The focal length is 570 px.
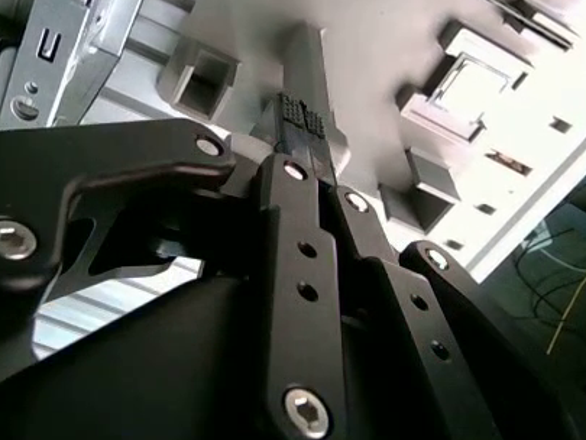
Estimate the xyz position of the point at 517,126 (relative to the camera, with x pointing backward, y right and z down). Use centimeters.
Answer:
(-39.9, 15.4, -6.5)

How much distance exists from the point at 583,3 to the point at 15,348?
0.37 m

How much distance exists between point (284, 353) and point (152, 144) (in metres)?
0.05

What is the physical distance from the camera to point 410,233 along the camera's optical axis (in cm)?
45.0

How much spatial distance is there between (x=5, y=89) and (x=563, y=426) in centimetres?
18.7

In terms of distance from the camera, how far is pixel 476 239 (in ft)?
1.50

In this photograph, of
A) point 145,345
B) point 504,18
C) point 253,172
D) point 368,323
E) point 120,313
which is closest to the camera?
point 145,345

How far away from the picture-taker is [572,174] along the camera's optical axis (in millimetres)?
421

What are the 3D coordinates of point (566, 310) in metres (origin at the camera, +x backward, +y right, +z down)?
(-1.557, 0.715, 0.234)

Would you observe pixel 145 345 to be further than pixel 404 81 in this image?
No

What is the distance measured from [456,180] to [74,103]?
0.27m

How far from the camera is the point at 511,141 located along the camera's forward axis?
0.41 metres

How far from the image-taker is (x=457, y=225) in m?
0.45

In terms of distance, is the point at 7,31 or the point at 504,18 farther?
the point at 504,18

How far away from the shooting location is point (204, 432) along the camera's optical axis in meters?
0.07

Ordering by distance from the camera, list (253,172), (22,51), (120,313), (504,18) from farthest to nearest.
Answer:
(120,313), (504,18), (22,51), (253,172)

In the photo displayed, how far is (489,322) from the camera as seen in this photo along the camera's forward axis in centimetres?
11.1

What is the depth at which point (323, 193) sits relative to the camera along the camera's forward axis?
13.5 centimetres

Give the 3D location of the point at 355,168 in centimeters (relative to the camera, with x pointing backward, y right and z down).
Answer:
(-40.9, 4.4, -3.7)

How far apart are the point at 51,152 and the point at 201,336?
3.9cm

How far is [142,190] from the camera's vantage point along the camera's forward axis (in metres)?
0.10

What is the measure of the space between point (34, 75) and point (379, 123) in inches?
9.82

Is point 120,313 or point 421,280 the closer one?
point 421,280
